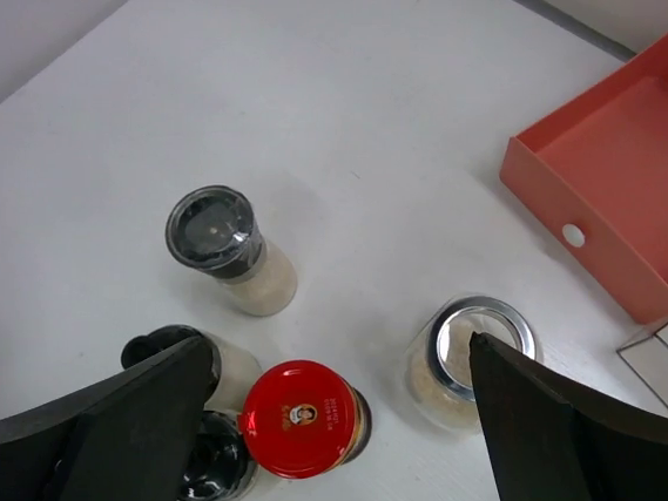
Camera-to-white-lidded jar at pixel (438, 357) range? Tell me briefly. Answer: The depth is 29.2cm.
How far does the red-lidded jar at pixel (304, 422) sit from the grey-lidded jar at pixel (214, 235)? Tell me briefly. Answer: About 13.8cm, straight-line.
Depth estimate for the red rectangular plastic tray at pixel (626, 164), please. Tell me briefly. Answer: About 42.6cm from the camera.
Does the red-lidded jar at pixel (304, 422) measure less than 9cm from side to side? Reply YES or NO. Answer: YES
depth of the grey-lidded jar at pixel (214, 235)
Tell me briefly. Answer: The grey-lidded jar at pixel (214, 235) sits about 30.9cm away.
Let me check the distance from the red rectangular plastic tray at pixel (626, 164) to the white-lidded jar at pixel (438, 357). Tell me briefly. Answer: ~28.6cm
